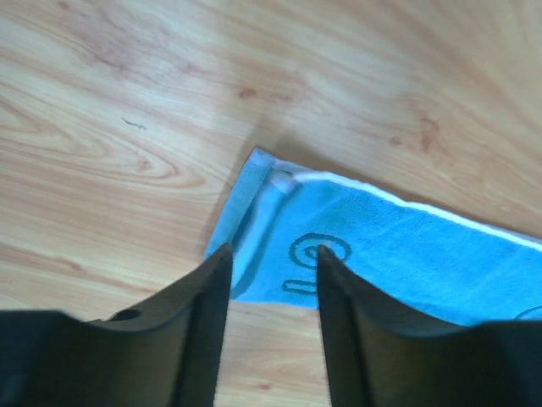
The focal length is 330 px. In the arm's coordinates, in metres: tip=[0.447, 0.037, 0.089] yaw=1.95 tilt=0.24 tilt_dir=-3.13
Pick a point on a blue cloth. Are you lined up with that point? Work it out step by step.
Blue cloth: pixel (466, 273)
Spot straight below the gripper: (265, 169)
Offset right in the image ~ 0.170 m
Offset up in the image ~ -0.110 m
Image right, in the arm's axes = (cos(yaw), sin(yaw)) = (cos(1.95), sin(1.95)) = (-0.370, 0.929)
Image up, in the arm's axes = (-sin(yaw), cos(yaw)) = (-0.929, -0.370)
Move = offset right * image right + offset up * image up = 0.170 * (-0.370, 0.929) + (-0.110) * (-0.929, -0.370) = (0.039, 0.199) m
New position = tip + move = (0.447, 0.037) + (0.039, 0.199) = (0.486, 0.236) m
Distance to move = sqrt(0.039**2 + 0.199**2) = 0.203 m
Lined up (within 0.02 m)? 0.203 >= 0.02, so no
